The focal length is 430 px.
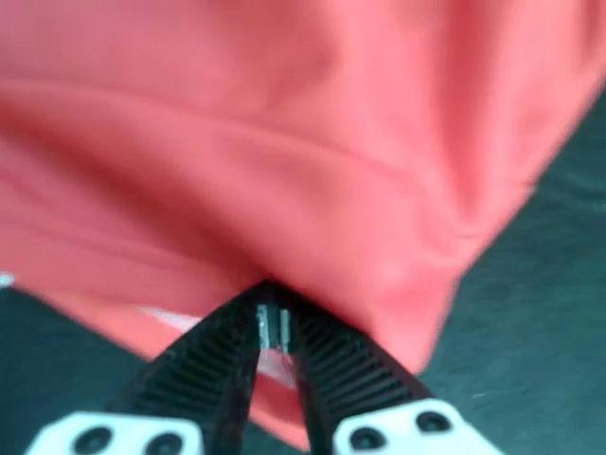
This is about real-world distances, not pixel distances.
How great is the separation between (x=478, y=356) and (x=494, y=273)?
29mm

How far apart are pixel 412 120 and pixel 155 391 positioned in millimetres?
103

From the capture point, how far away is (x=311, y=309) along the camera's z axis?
114mm

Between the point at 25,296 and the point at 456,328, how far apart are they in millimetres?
135

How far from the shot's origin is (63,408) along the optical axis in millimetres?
140

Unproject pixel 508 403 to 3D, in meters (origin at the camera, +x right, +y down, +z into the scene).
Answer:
(0.073, 0.063, 0.150)

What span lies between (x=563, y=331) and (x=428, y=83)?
94 mm

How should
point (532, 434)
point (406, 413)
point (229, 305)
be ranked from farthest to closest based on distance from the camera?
point (532, 434) > point (229, 305) > point (406, 413)

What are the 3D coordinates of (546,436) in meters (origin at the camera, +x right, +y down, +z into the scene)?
(0.090, 0.078, 0.155)

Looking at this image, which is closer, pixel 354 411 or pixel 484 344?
pixel 354 411

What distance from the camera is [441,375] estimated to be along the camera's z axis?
145 mm

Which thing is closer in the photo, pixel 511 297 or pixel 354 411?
pixel 354 411

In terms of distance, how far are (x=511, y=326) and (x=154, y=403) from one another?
0.115m

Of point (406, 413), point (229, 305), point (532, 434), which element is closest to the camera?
point (406, 413)

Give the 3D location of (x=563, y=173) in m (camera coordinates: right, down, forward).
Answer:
(0.082, -0.014, 0.134)

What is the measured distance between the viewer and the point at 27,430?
0.463 feet

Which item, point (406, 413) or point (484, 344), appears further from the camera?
point (484, 344)

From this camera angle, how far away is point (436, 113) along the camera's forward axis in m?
0.134

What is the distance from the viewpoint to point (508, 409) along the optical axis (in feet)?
0.493

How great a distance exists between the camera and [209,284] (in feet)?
0.437

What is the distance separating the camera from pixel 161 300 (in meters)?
0.132

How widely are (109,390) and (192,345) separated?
0.203 feet

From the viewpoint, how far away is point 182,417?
3.11 inches
